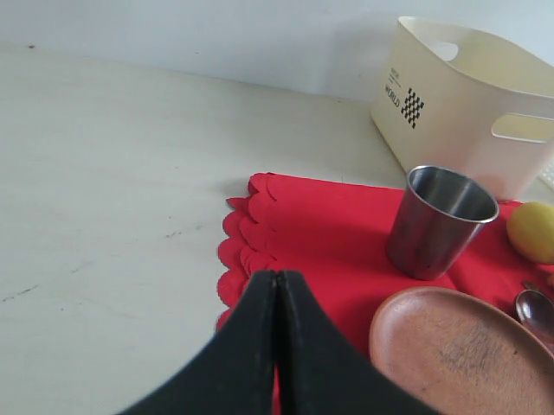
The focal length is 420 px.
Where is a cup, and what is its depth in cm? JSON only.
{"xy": [440, 220], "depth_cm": 33.0}
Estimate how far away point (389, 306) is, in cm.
31.6
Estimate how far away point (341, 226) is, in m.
0.406
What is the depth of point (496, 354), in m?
0.310
